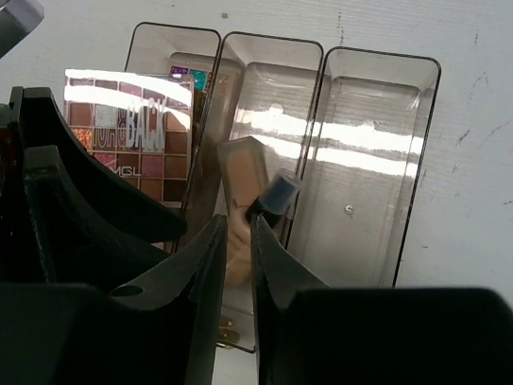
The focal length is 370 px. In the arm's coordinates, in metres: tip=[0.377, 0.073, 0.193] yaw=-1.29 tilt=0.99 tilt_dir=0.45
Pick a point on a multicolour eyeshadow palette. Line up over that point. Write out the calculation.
Multicolour eyeshadow palette: at (131, 120)
Where the gripper would land: (298, 219)
Gap right in the picture ≈ -0.123 m
Gap up in the picture ≈ 0.078 m
Picture right, in the arm's axes = (cos(yaw), sin(yaw)) = (cos(-1.29), sin(-1.29)) = (0.277, -0.961)
Picture up, in the arm's axes = (-sin(yaw), cos(yaw)) = (0.961, 0.277)
Move = gap right * picture right + gap up * picture up = -0.123 * (0.277, -0.961) + 0.078 * (0.961, 0.277) = (0.041, 0.140) m
Target = tip + move = (0.377, 0.073) + (0.041, 0.140) = (0.418, 0.213) m
Distance to move = sqrt(0.041^2 + 0.140^2) = 0.146 m
Lined up already (within 0.02 m)? 0.146 >= 0.02, so no
